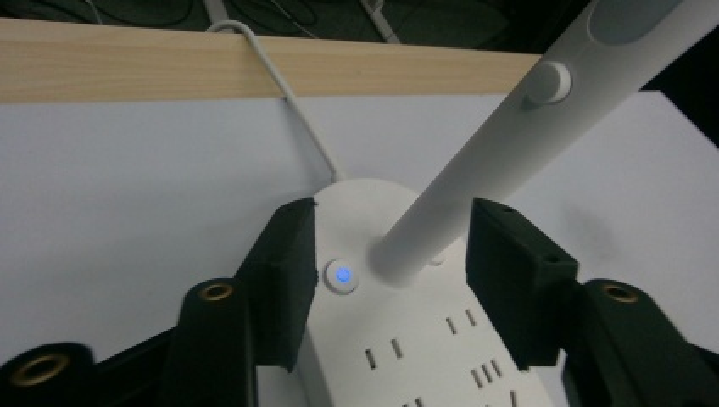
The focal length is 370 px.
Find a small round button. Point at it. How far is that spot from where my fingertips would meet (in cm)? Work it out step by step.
Where the fingertips would meet: at (391, 228), depth ≈ 11.4 cm
Small round button: at (339, 275), depth ≈ 15.9 cm
Ahead = object depth - fingertip depth = 15.9 - 11.4 = 4.5 cm
Right of the fingertips ≈ -1.8 cm
Down from the fingertips ≈ 2.4 cm
Straight-line distance = sqrt(ahead^2 + right^2 + down^2) = sqrt(4.5^2 + (-1.8)^2 + 2.4^2) = 5.4 cm
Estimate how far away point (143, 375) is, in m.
0.062
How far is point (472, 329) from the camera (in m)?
0.172
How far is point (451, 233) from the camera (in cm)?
13.5
